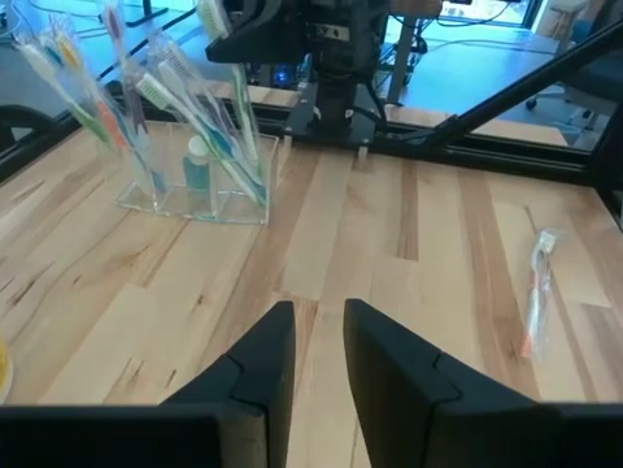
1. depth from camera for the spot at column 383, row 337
0.08 meters
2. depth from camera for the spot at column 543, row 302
0.40 meters
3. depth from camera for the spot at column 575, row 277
0.44 meters
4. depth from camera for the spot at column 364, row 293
0.39 meters
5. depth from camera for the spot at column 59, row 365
0.30 meters
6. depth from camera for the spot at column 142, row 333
0.33 meters
